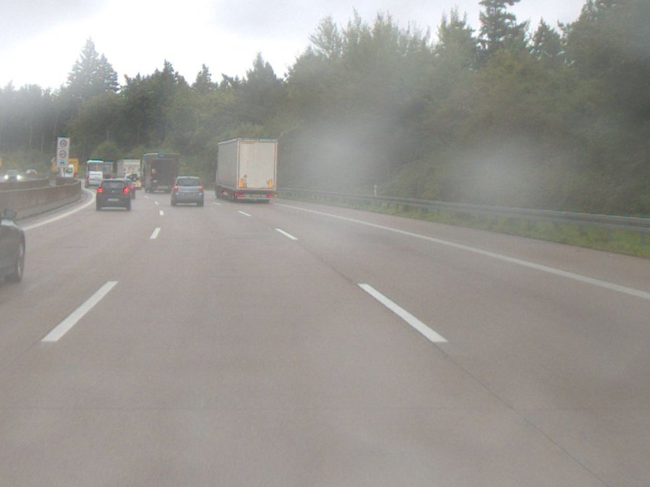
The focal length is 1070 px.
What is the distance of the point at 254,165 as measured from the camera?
221 ft

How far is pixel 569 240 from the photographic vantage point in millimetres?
27863

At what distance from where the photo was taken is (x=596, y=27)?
36605 millimetres

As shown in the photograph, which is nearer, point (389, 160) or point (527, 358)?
point (527, 358)

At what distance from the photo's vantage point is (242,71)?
66.8 meters

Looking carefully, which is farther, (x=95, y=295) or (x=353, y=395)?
(x=95, y=295)

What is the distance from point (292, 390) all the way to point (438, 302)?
6.04 meters

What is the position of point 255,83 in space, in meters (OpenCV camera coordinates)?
(-4.39, -9.66, 67.09)

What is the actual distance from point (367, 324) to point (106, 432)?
5407 mm

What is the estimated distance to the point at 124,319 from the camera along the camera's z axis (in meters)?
11.6

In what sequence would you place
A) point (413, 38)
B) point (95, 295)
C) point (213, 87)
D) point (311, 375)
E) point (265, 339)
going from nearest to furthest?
point (311, 375) → point (265, 339) → point (95, 295) → point (213, 87) → point (413, 38)

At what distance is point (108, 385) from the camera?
26.1ft

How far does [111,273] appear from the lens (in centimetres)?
1696

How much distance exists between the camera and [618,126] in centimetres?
3805

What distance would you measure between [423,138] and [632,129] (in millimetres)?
35521

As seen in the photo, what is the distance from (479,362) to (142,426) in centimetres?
357

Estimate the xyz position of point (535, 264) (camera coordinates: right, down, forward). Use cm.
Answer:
(387, 37, 2000)

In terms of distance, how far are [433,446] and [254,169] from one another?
6166cm

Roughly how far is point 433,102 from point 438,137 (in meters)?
5.60

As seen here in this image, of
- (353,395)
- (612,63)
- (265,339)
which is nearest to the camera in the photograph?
(353,395)

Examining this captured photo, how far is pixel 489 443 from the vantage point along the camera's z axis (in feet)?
20.8

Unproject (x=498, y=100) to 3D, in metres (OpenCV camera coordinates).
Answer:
(8.77, -6.91, 54.34)
